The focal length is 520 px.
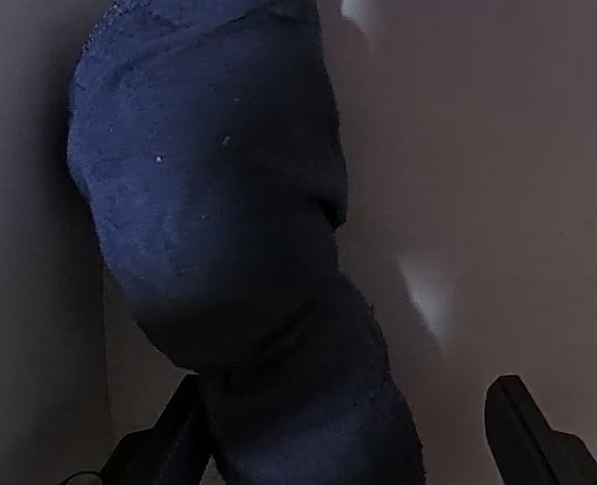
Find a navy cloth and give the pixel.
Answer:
[226,206]

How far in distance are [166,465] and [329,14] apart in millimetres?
107

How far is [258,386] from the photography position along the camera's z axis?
9.1 cm

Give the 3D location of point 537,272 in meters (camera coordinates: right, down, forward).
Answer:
(0.063, 0.008, 0.127)

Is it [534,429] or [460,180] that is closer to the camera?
[534,429]

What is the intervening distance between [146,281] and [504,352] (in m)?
0.10

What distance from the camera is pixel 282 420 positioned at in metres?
0.09

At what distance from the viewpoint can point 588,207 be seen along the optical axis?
4.82 inches

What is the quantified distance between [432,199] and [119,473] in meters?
0.09

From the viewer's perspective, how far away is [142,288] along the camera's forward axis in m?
0.09

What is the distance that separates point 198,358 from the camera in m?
0.09

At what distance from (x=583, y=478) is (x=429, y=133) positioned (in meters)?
0.09

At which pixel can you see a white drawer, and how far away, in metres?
(532, 129), 0.120 metres

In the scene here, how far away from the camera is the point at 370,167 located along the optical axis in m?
0.13

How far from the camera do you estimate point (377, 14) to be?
0.389 feet

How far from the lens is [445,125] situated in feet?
0.40

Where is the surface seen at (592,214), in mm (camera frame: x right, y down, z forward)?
(78, -8, 123)
